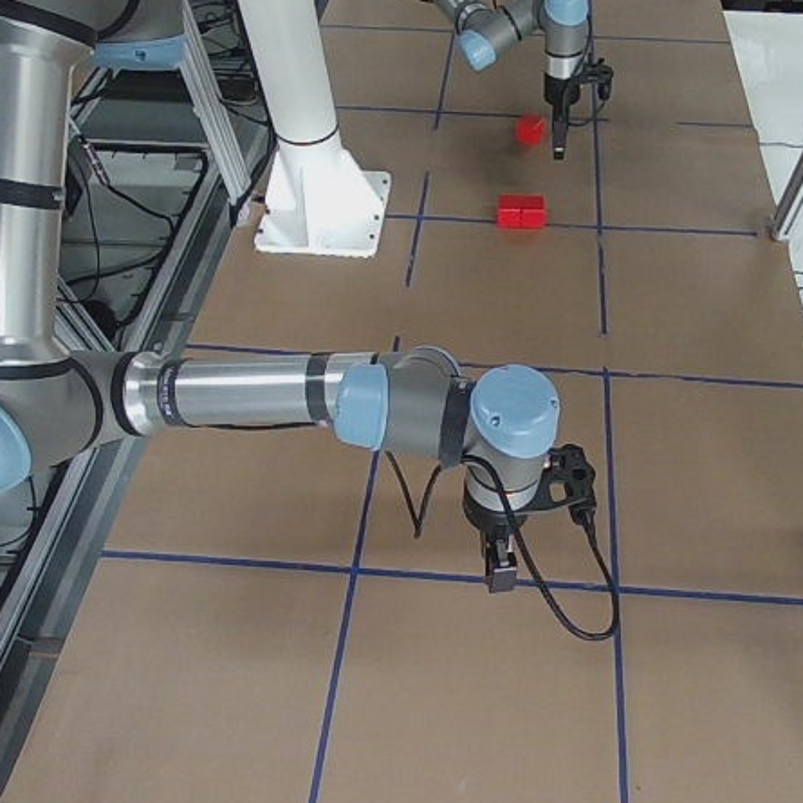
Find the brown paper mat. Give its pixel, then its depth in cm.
(327, 641), 96.5 cm
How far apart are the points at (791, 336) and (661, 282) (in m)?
0.270
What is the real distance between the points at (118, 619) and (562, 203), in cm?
117.2
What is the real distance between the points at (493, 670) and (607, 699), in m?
0.161
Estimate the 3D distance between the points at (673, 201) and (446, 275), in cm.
56.1
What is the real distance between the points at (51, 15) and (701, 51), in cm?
178.6
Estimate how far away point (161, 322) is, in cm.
232.3
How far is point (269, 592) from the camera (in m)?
1.004
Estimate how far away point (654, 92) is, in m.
1.771
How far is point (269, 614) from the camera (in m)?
0.985
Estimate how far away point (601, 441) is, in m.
1.156
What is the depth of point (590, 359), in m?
1.258
